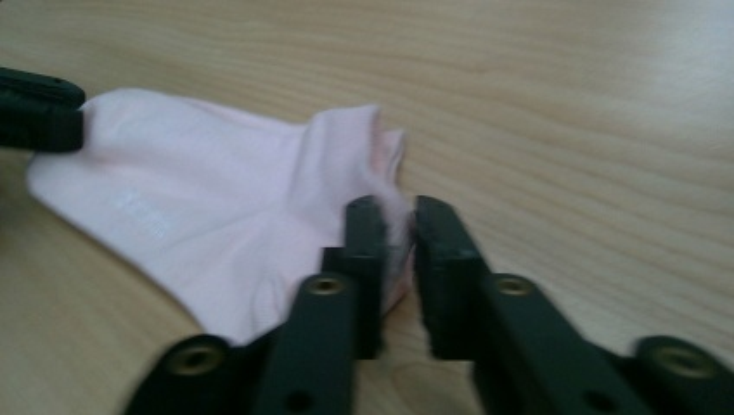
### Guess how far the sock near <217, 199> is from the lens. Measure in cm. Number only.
16.0

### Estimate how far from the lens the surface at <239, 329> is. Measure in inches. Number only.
4.6

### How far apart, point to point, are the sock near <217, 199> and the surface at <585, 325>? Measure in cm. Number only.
14.3

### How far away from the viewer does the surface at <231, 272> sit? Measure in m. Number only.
0.131

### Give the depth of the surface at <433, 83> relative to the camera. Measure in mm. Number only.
172

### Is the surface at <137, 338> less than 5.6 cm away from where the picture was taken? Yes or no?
No

